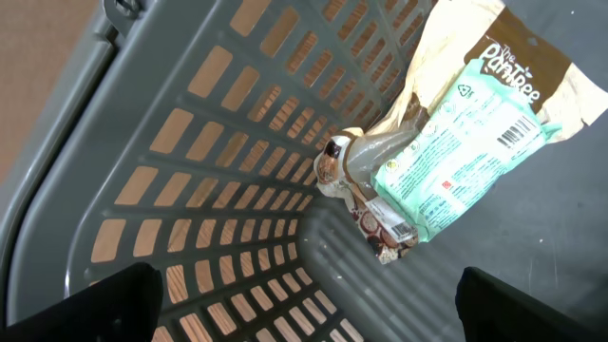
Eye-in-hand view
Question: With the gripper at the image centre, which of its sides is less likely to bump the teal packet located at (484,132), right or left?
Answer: left

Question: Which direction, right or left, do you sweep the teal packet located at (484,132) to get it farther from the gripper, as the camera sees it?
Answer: right

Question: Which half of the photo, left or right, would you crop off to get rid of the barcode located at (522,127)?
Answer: right

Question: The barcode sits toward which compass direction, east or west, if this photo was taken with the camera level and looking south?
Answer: west

